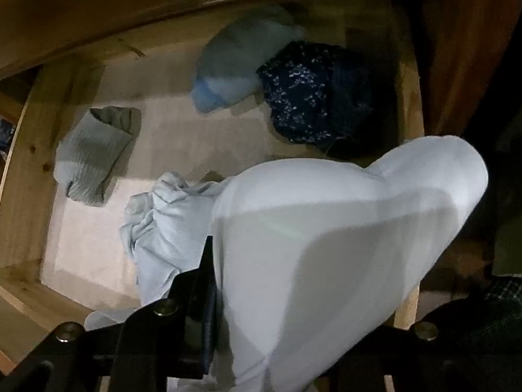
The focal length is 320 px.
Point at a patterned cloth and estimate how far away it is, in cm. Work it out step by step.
Pixel: (316, 87)
Edges: (270, 108), (369, 78)
Apparent span = √((369 - 270)² + (108 - 78)²) = 103 px
Physical span ≈ 7.0 cm
Depth = focal length · physical span / apparent span = 320 · 7.0 / 103 = 21.7 cm
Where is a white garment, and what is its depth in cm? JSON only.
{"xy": [165, 228], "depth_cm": 20.8}
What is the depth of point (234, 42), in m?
0.23
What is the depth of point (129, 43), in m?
0.32
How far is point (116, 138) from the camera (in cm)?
28.8
